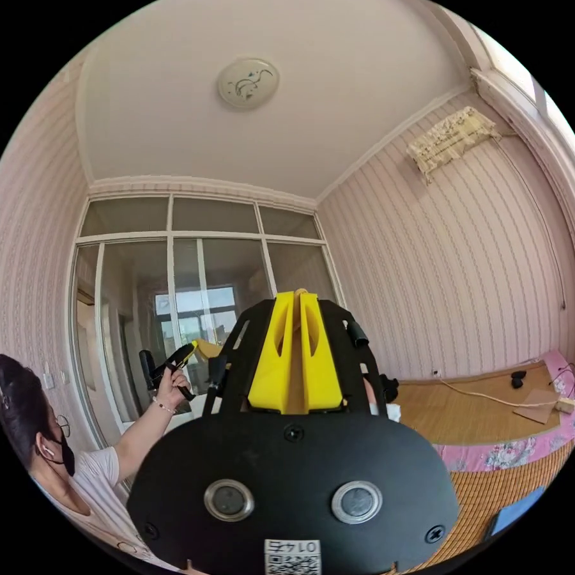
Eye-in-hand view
Pixel (342, 385) closer than 2.8 cm to the lens?

no

Which object, pixel (179, 181) or pixel (314, 409), has more distance to the camera?

pixel (179, 181)

How do pixel (232, 427) and pixel (206, 225) compare, which is closer to the camera?

pixel (232, 427)

